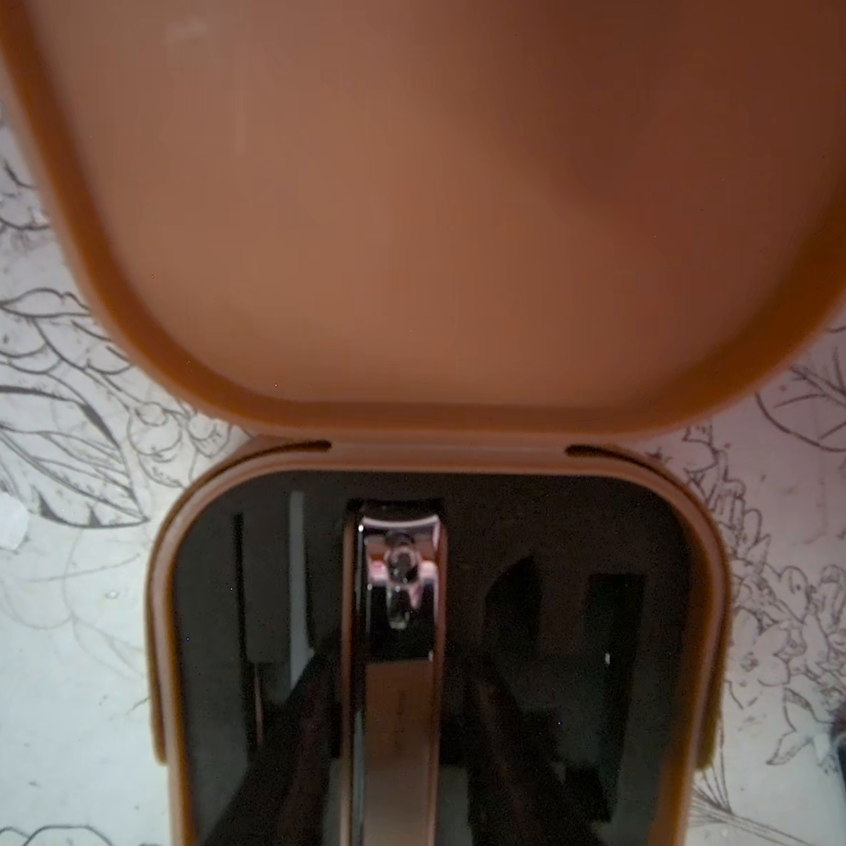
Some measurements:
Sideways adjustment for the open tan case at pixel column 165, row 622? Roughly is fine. left by 4 cm
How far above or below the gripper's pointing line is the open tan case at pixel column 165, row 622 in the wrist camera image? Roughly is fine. up by 2 cm
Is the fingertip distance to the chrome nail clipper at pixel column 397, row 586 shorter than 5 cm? yes
